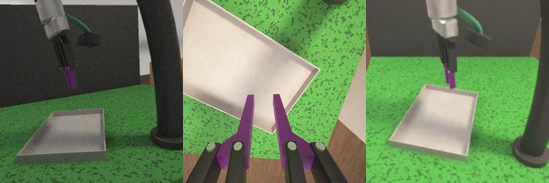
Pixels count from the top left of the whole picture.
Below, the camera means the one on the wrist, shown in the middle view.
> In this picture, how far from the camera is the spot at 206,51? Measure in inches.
~7.7 inches
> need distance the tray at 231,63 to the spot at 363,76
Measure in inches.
~22.5 inches
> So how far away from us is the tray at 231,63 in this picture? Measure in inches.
~8.5 inches
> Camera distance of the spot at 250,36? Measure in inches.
~7.9 inches
